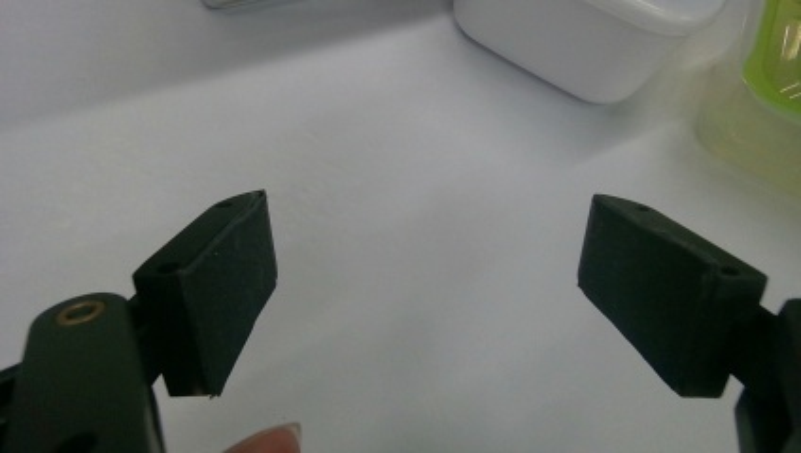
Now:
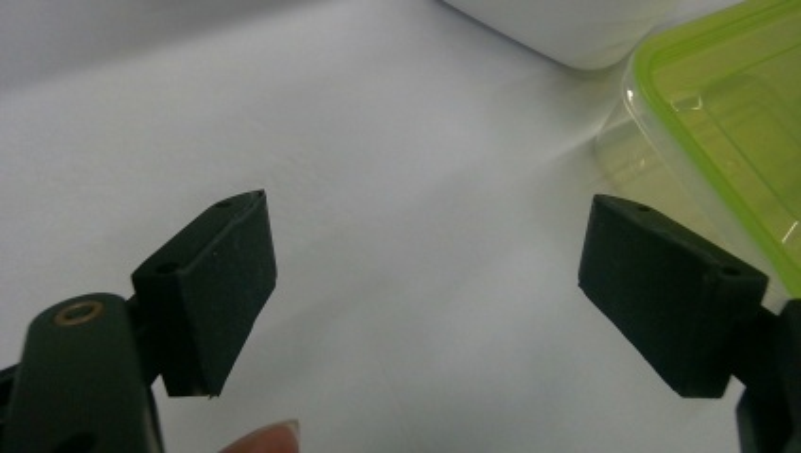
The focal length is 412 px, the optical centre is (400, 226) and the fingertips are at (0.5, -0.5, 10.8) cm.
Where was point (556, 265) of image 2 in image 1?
[565, 270]
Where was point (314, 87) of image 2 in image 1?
[353, 112]
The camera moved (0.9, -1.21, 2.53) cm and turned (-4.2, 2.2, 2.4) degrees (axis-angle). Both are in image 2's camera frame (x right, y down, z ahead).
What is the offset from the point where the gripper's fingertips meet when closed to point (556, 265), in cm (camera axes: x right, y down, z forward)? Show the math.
In image 1: (565, 270)
Lens distortion: small
Without the rotation = (565, 270) rotated by (4.2, -2.2, -2.4) degrees = (547, 233)
Shift in y = 233 - 265 = -32 px
Pixels from centre = 233 - 226 = 7 px
Depth = (focal length · move down - pixels from centre · move ahead) / shift = (412 · (-1.21) - 7 · 2.53) / (-32) = (-498.52 - 17.71) / (-32) = -516.23 / (-32) = 16.1 cm
Right of the camera = (x - centre x) · depth / focal length = (556 - 400) · 16.1 / 412 = 6.1 cm
Down from the camera = (y - centre y) · depth / focal length = (265 - 226) · 16.1 / 412 = 1.5 cm
Offset = (right, down, depth) - fingertips = (6.1, 1.5, 16.1) - (0.5, -0.5, 10.8) = (5.6, 2.0, 5.3) cm
If I closed now, would that point be between the fingertips? no
